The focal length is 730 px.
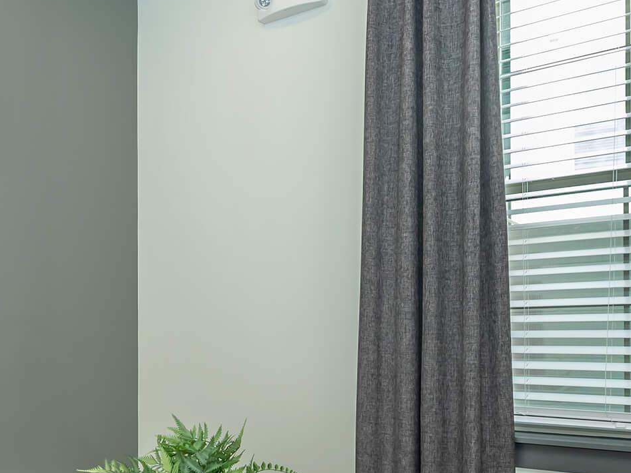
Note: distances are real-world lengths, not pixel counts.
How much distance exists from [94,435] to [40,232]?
96cm

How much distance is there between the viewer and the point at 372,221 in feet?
9.09

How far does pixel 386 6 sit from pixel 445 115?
48 cm

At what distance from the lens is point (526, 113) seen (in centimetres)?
279

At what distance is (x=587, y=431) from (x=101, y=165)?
222 centimetres

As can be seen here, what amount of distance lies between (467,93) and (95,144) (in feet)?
5.31

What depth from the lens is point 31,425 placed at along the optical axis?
280 centimetres

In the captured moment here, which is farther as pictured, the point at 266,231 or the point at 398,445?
the point at 266,231

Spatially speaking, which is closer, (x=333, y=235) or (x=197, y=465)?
(x=197, y=465)

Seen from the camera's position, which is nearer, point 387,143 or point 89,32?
point 387,143

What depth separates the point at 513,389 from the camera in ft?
8.39

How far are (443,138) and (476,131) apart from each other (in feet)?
0.38

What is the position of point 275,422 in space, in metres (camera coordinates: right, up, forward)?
(-0.17, -0.79, 3.06)

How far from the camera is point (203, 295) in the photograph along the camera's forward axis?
332 cm

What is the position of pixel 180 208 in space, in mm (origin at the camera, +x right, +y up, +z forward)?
(-639, 132, 3434)

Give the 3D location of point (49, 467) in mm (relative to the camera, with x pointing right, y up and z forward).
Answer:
(-1117, -977, 2856)

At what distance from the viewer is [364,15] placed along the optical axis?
3.04 metres

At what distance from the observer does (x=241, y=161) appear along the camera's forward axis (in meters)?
3.28

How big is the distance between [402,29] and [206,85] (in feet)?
3.23

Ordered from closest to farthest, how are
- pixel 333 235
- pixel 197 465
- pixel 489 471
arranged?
pixel 197 465 → pixel 489 471 → pixel 333 235

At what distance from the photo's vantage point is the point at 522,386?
265cm

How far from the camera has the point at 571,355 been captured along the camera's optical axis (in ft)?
8.58

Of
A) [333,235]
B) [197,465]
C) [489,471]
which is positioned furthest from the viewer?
[333,235]
